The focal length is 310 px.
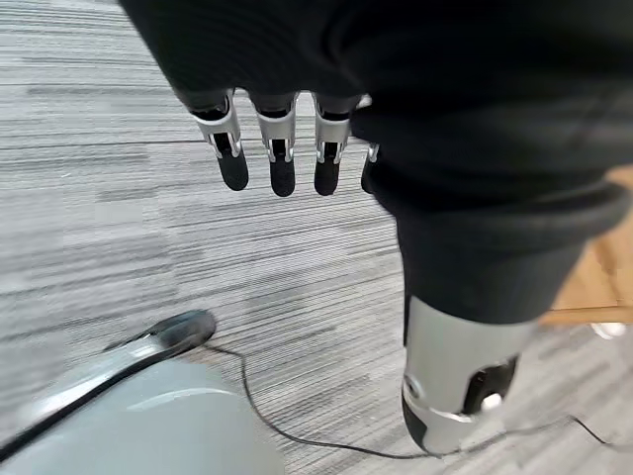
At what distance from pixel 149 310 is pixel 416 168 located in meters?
0.571

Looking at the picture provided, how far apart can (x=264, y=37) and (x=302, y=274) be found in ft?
1.923

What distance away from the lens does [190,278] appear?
22.28 inches

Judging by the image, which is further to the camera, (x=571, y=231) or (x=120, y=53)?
(x=120, y=53)

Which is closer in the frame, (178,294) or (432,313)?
(432,313)

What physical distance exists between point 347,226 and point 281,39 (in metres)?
0.650

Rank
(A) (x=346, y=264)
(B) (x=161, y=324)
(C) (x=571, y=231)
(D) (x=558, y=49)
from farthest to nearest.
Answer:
(A) (x=346, y=264), (B) (x=161, y=324), (C) (x=571, y=231), (D) (x=558, y=49)

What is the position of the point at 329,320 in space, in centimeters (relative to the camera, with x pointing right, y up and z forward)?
(2.0, -13.5, 64.4)

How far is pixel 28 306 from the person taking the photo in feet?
1.586

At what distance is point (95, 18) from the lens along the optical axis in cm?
59.4

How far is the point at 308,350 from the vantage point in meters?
0.612

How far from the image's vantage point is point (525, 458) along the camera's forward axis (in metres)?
0.753

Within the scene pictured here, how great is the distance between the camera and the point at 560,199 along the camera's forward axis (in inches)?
2.77

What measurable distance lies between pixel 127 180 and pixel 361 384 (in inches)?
23.67

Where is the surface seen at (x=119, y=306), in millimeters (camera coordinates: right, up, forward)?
(-339, -85, 524)

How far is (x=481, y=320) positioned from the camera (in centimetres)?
9.0

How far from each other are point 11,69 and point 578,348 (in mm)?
1488

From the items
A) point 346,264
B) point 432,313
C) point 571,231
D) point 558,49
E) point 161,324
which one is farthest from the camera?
point 346,264

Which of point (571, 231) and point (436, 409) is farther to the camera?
point (436, 409)

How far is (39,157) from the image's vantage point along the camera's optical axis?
522 millimetres

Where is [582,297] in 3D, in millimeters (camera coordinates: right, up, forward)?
(610, -96, 713)

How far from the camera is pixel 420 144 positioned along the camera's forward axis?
0.065m

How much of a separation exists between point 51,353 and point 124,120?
421 mm
